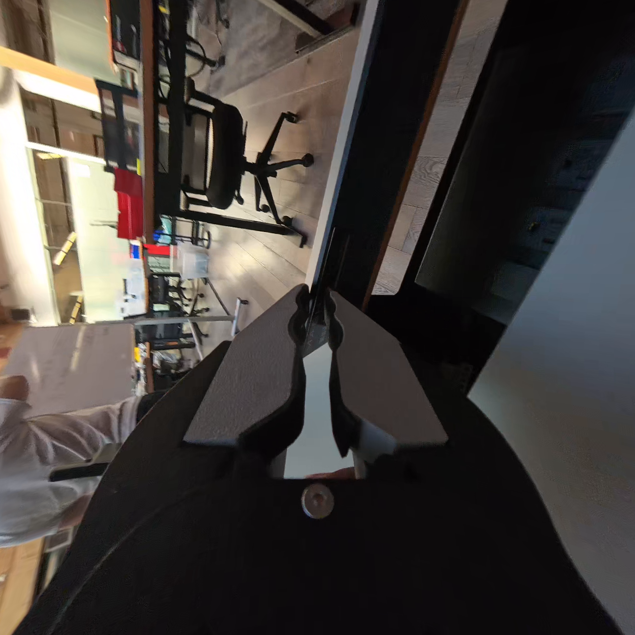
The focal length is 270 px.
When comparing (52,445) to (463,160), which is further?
(52,445)

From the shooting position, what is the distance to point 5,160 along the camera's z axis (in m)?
4.45

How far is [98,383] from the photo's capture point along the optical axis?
1.53m

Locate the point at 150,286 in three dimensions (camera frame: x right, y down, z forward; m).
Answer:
(-2.216, -0.410, 3.531)

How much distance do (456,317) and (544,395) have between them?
144mm

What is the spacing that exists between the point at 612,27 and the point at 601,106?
0.139ft

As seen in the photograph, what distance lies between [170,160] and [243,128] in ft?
1.66

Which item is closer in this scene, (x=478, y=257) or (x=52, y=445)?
(x=478, y=257)

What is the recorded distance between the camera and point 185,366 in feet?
15.94

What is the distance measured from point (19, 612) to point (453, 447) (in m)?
8.29

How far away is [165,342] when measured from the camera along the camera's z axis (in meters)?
4.13

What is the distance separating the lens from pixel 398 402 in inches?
2.91

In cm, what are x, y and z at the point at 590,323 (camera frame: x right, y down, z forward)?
(10.4, 0.2, 10.1)

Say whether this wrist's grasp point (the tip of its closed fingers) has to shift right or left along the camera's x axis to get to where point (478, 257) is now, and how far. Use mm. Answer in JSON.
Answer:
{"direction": "right", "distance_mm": 133}

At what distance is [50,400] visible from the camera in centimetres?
137.3

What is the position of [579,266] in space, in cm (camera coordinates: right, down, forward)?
(10.1, -2.0, 10.3)

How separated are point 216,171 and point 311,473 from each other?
1.72m

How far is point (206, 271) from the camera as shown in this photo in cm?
377.7

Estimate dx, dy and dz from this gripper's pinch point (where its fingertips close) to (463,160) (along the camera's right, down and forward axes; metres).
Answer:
(0.123, -0.118, 0.070)

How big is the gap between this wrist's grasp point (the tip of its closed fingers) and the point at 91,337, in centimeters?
231.1

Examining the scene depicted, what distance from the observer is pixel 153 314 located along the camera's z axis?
3.45 m

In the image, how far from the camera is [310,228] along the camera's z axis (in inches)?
62.75

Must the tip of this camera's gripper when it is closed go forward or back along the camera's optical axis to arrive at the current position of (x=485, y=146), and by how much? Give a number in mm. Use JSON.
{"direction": "forward", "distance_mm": 56}

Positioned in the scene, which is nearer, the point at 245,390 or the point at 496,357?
the point at 245,390

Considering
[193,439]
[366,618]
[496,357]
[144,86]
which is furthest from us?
[144,86]

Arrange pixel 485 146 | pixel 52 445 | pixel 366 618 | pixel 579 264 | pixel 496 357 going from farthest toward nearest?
pixel 52 445 > pixel 485 146 > pixel 496 357 > pixel 579 264 > pixel 366 618

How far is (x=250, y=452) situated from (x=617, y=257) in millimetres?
137
